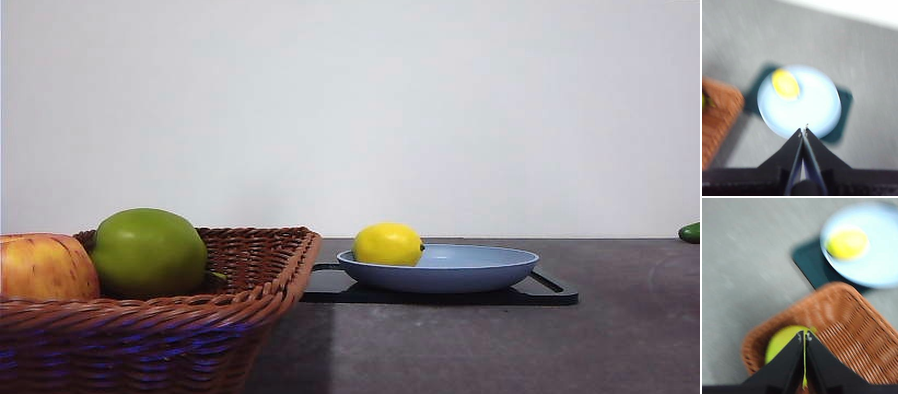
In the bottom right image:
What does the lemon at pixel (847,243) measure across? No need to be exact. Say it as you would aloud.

six centimetres

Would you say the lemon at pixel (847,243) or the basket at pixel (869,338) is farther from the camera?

the lemon

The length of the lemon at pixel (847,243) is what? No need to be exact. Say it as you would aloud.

eight centimetres

